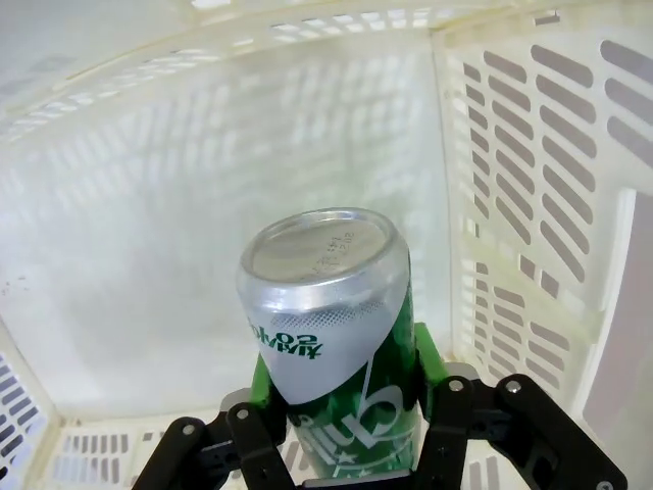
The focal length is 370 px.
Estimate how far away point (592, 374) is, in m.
0.11
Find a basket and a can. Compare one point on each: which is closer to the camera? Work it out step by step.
Basket: pixel (486, 123), depth ≈ 16.1 cm
Can: pixel (324, 273), depth ≈ 9.5 cm
Compare the depths: 9.5 < 16.1
Answer: can
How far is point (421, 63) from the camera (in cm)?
18.7
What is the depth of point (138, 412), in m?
0.26
